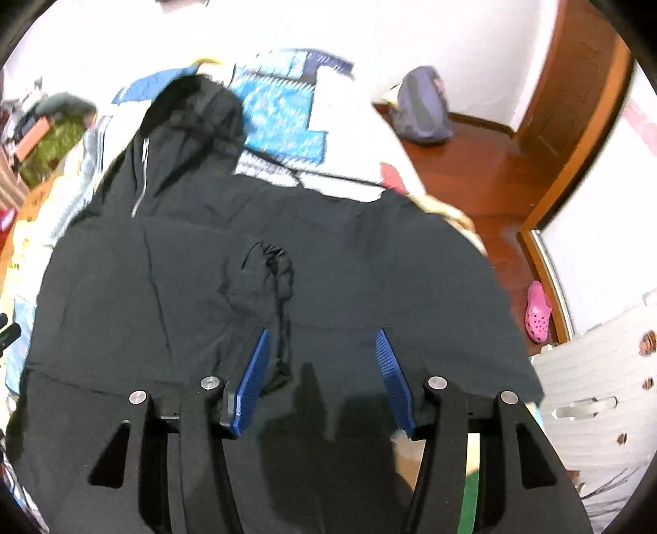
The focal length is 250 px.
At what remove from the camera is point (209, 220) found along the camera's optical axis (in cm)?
23.1

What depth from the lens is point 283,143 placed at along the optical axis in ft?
1.17

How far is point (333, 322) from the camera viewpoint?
19.4cm

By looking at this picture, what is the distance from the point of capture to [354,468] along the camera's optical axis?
0.14 metres

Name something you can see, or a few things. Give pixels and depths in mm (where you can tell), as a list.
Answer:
- pink shoe [538,311]
- grey bag [423,107]: 1000 mm
- white basket [596,394]

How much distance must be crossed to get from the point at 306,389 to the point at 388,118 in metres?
1.49

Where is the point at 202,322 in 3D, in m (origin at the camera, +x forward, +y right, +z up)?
(0.179, -0.093, -0.040)

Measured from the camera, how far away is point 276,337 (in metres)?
0.18

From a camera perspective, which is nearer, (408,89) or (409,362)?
(409,362)

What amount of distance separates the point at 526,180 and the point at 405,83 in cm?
91.0

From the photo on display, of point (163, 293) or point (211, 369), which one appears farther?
point (163, 293)

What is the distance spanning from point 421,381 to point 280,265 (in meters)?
0.16

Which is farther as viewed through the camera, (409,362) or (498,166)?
(498,166)

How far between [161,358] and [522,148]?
7.004 ft

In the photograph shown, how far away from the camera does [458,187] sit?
0.99 m

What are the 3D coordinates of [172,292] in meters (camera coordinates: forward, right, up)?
(0.190, -0.127, -0.018)

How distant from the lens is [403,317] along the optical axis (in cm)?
20.1

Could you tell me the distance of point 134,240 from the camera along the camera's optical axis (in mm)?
211
